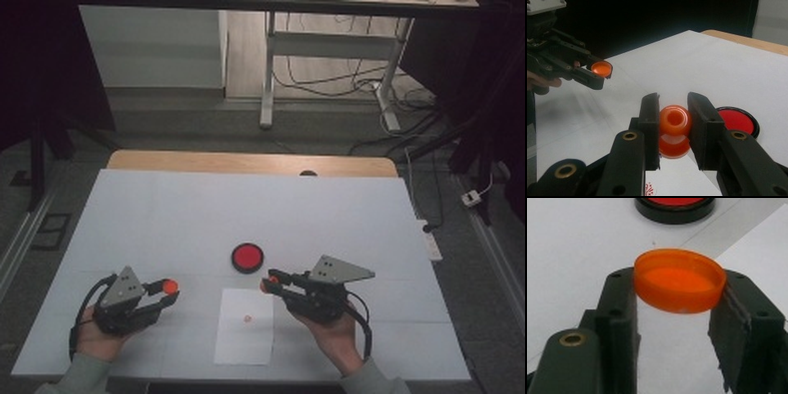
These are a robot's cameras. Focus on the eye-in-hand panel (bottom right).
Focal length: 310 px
Ranking the point at (689, 214) and the point at (605, 294) by distance from the camera, which comes out farther?
Answer: point at (689, 214)
what's the real distance the point at (622, 376) to the point at (605, 294)
(in mm) Just the number.
Answer: 24
Can you tell how far the point at (622, 376) is from the camera? (in mm) Just the number.
Answer: 78
closest to cam between the point at (610, 364) and the point at (659, 350)?
Answer: point at (610, 364)
Find the distance between the point at (533, 209) and the camera. (in mm) Just the number.
Answer: 265
